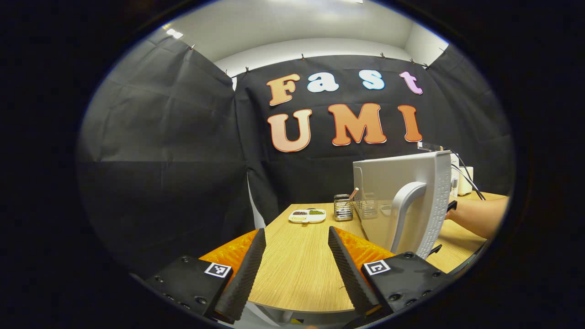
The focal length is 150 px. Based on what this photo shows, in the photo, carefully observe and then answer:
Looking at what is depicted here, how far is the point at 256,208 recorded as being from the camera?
1.065 m

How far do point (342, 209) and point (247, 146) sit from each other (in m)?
0.817

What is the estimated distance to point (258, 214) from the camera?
1079 millimetres

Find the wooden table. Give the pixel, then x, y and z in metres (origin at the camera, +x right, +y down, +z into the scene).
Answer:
(297,274), at (0.011, 0.255, 0.225)

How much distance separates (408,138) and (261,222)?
4.262 feet

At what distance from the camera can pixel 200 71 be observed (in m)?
0.675

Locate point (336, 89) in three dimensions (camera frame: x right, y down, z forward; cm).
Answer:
(31.9, -62.0, 87.6)

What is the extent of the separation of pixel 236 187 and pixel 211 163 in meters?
0.262

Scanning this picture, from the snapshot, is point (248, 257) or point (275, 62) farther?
point (275, 62)

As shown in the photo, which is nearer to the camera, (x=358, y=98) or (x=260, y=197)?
(x=358, y=98)

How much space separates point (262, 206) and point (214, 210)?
0.429 m

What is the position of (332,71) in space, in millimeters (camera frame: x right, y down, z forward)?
(320, -861, 898)

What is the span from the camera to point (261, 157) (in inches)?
41.76

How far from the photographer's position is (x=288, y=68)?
3.311 ft

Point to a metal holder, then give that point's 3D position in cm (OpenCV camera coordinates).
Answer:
(343, 207), at (21.5, 19.5, 56.5)

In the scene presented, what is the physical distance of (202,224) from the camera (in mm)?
584

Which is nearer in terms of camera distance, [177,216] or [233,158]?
[177,216]

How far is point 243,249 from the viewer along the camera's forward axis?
0.319 ft

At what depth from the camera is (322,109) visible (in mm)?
894
